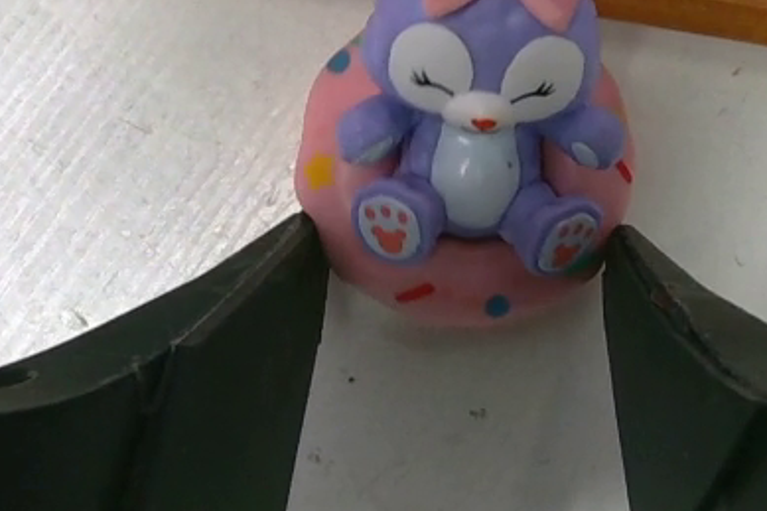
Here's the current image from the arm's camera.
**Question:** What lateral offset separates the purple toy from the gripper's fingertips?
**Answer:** 4 mm right.

